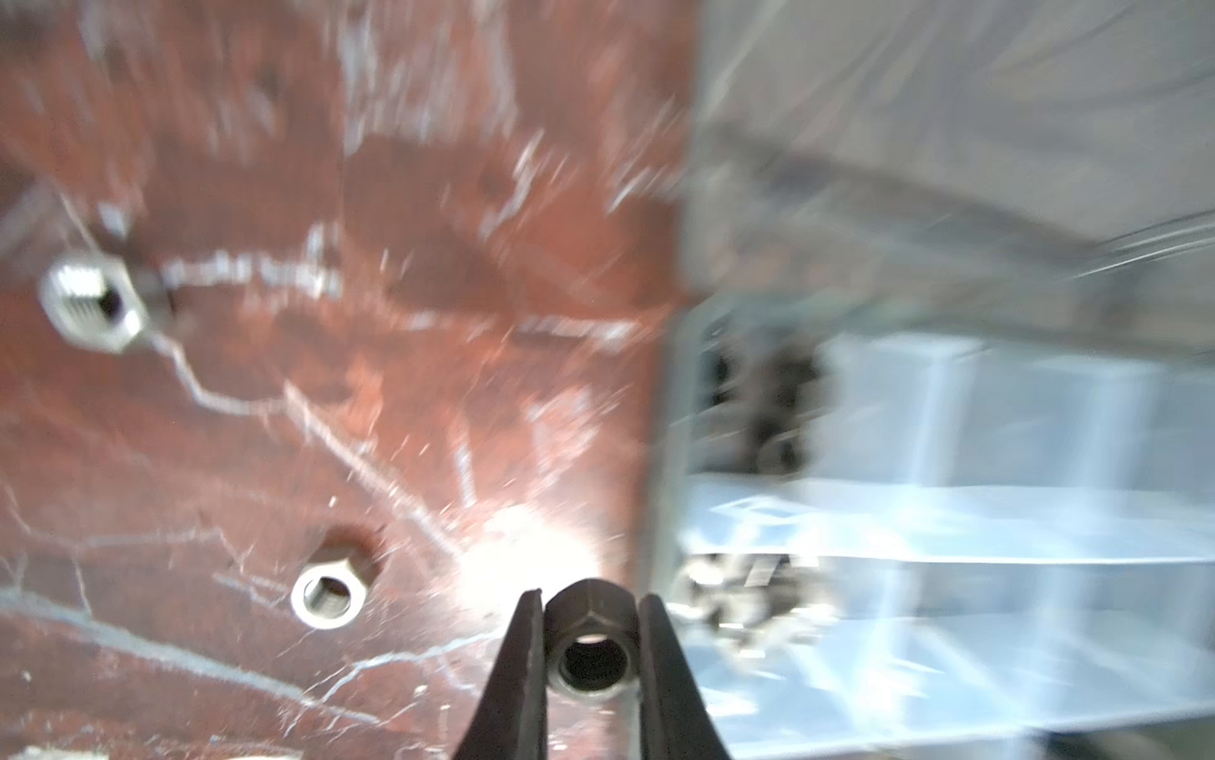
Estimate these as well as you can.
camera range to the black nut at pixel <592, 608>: 3.5 in
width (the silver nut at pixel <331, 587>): 1.0 in
